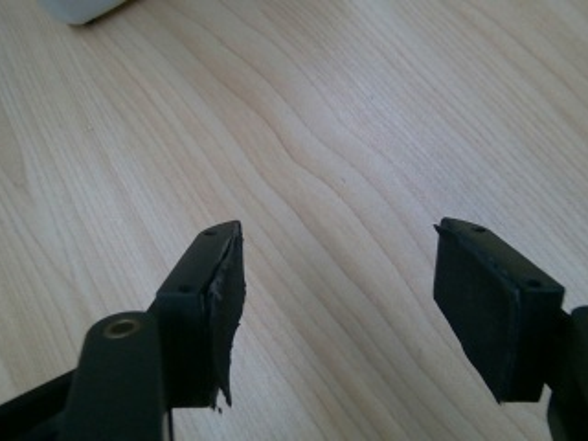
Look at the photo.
As for the spot at pixel 138,327 and the spot at pixel 355,92, the farther away is the spot at pixel 355,92.
The camera is separated from the spot at pixel 487,245 by 0.081m.
Of the pair the spot at pixel 197,372 and the spot at pixel 407,313, the one farther out is the spot at pixel 407,313.
